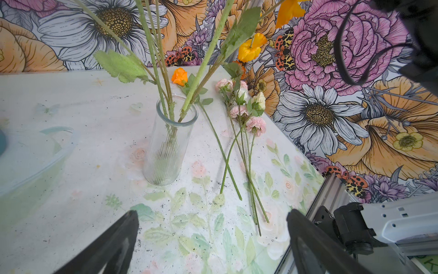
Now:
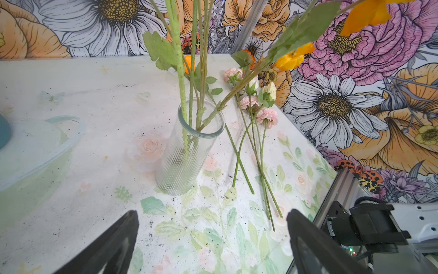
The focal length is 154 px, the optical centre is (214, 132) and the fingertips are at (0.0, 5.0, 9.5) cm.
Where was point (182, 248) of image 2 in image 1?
[169, 253]
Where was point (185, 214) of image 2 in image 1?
[173, 220]
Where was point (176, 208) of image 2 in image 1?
[165, 214]
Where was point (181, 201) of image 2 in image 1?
[169, 207]
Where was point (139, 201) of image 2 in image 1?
[128, 208]
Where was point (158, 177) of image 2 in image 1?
[148, 184]
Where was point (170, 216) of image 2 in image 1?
[158, 222]
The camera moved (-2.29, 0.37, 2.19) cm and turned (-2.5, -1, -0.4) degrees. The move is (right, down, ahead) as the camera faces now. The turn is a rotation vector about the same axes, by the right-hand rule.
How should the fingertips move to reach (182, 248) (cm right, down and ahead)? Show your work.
Match in image 1: (169, 253)
Lens distortion: small
With the camera's turn undone = (169, 253) rotated by (2.5, 1, 0.4) degrees = (173, 242)
Disparity in x = 173 - 182 = -9 px, too small to triangulate
Depth: about 28.5 cm
Right of the camera: about -5.9 cm
Down from the camera: about 20.1 cm
Offset = (right, down, depth) - fingertips = (-5.9, 20.1, 28.5) - (0.0, 5.0, 9.5) = (-5.9, 15.1, 19.0) cm
Would the fingertips close on that exact spot? no
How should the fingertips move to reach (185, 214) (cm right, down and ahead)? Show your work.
Match in image 1: (173, 220)
Lens distortion: small
With the camera's turn undone = (173, 220) rotated by (2.5, 1, 0.4) degrees = (176, 211)
Disparity in x = 176 - 185 = -9 px, too small to triangulate
Depth: about 31.9 cm
Right of the camera: about -6.0 cm
Down from the camera: about 15.8 cm
Offset = (right, down, depth) - fingertips = (-6.0, 15.8, 31.9) - (0.0, 5.0, 9.5) = (-6.0, 10.8, 22.4) cm
Would the fingertips close on that exact spot? no
